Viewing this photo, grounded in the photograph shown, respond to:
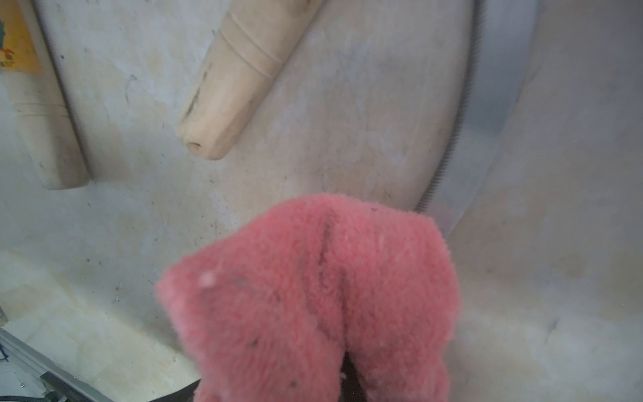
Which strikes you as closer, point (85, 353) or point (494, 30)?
point (494, 30)

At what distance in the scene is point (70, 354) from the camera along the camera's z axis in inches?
12.83

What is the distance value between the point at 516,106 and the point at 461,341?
0.292ft

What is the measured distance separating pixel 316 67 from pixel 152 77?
0.092 metres

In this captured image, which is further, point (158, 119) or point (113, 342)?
point (113, 342)

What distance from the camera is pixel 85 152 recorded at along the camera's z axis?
0.160m

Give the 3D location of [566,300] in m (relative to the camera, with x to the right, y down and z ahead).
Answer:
(0.090, 0.029, 0.081)

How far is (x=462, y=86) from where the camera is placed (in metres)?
0.073

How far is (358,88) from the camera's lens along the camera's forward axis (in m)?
0.084

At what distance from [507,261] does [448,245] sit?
0.065ft

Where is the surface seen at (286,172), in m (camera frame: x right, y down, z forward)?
(-0.015, -0.018, 0.106)

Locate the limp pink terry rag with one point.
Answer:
(313, 295)

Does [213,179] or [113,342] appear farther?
[113,342]

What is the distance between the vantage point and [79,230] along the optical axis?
19.8 cm

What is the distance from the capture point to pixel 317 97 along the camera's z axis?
90 mm

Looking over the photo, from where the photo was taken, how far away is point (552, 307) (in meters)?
0.083

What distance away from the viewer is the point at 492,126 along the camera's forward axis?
7.2 centimetres

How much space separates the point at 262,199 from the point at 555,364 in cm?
14.0
